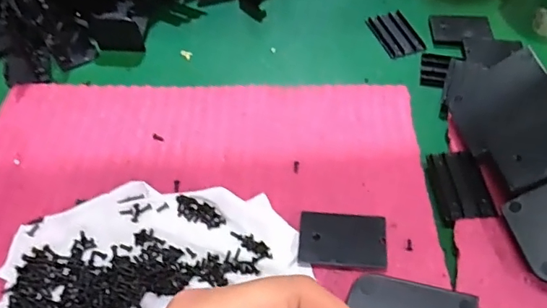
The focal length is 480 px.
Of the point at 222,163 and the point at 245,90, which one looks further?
the point at 245,90

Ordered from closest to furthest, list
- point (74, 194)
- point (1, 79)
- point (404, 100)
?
point (74, 194)
point (404, 100)
point (1, 79)

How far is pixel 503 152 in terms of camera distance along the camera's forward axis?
30.9 cm

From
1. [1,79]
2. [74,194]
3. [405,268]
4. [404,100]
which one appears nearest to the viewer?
[405,268]

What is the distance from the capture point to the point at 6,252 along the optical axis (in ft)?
1.031

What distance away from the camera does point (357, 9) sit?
0.463 m

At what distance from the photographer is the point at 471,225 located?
30.9cm

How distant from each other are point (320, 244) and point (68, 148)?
0.196m

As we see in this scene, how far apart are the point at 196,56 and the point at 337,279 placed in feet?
0.763

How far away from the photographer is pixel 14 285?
0.296 metres

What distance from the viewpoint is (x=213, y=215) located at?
1.049 feet

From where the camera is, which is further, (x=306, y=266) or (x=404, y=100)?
(x=404, y=100)

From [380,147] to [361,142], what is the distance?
0.047 ft

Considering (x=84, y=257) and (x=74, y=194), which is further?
(x=74, y=194)

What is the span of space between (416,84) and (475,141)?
0.297 ft

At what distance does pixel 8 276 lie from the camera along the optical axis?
300 mm

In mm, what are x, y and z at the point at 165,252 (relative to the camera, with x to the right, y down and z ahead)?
(-67, 61, 305)

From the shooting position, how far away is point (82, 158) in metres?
0.358

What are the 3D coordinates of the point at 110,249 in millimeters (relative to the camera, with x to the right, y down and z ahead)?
(-101, 59, 309)

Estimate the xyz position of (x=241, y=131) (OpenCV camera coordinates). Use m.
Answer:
(-0.023, -0.016, 0.367)

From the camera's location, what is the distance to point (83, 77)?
41.4 cm

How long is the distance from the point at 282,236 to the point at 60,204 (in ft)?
0.497

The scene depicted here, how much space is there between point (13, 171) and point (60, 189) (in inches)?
1.47
